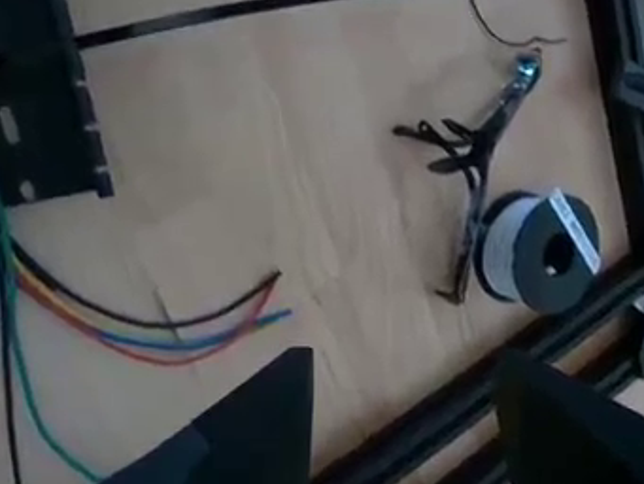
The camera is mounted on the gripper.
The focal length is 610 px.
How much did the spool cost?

I can't tell the spool's price from this photo.

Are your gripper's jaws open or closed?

Open

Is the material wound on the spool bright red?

No, the material wound on the spool is white or pale grey.

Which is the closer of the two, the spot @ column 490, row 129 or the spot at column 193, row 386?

the spot at column 193, row 386

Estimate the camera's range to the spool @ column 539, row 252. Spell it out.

thirteen inches

